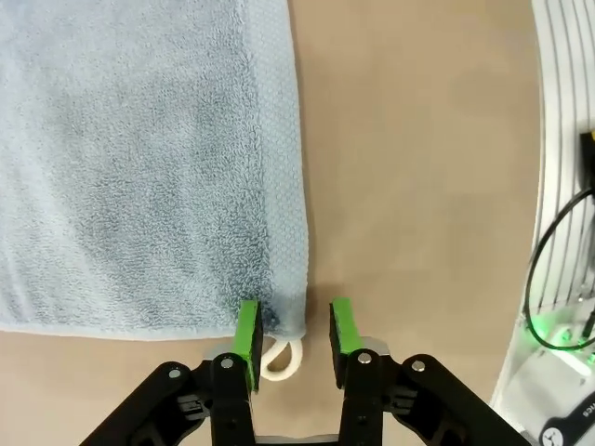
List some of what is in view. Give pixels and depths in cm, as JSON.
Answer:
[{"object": "tan table", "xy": [418, 186], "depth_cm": 15.0}]

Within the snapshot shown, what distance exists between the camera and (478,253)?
16.1 centimetres

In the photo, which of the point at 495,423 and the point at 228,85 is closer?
the point at 495,423

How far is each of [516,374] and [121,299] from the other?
45.8cm

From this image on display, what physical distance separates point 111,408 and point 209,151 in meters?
0.17

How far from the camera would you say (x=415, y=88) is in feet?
0.45

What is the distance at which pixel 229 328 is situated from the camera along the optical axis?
163mm

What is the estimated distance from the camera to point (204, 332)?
0.16 m

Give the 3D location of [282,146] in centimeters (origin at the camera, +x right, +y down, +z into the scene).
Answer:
(-0.6, -3.5, 14.1)

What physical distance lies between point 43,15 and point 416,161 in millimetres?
206

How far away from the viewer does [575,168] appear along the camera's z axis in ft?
0.97

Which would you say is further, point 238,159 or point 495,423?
point 238,159

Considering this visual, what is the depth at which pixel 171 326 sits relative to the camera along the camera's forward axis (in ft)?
0.53

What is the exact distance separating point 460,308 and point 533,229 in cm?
6.3

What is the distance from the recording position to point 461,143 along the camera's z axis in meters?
0.15

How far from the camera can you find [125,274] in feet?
0.50

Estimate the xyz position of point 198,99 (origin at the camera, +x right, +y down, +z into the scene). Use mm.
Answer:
(-42, -55, 133)
